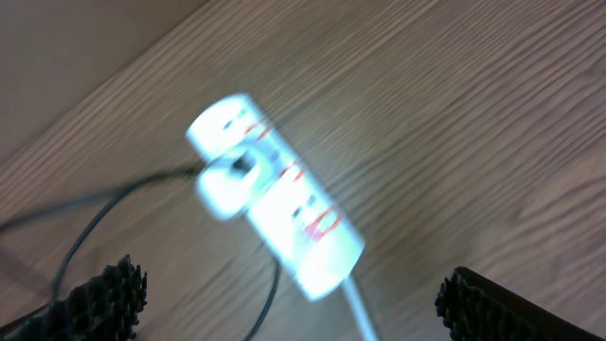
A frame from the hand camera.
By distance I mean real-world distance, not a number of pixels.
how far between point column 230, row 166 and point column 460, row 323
8.1 inches
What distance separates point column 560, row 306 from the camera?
10.2 inches
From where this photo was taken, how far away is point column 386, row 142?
11.8 inches
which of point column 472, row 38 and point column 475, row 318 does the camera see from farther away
point column 472, row 38
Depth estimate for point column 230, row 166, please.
10.1 inches
